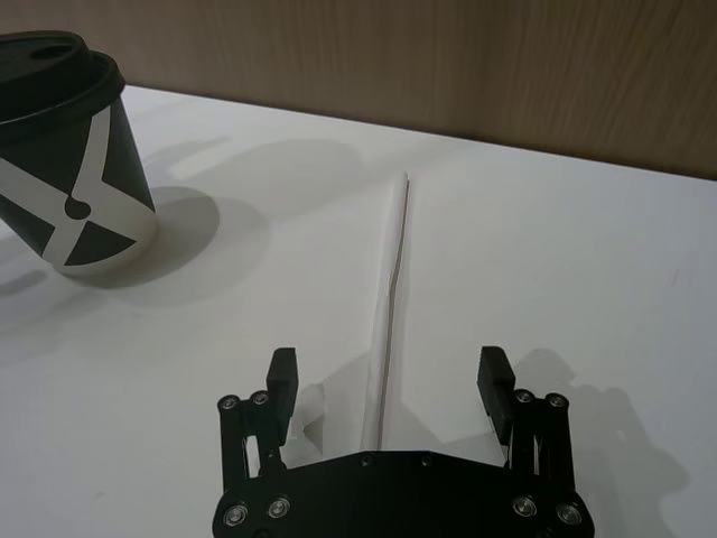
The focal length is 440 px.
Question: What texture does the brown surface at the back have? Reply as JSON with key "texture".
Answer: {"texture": "wood grain"}

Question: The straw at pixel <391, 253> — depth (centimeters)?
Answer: 24.9

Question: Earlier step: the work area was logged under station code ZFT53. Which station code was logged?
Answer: Station code ZFT53

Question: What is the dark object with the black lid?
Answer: It is a disposable takeaway cup.

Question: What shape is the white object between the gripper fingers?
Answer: It is long, thin and straight.

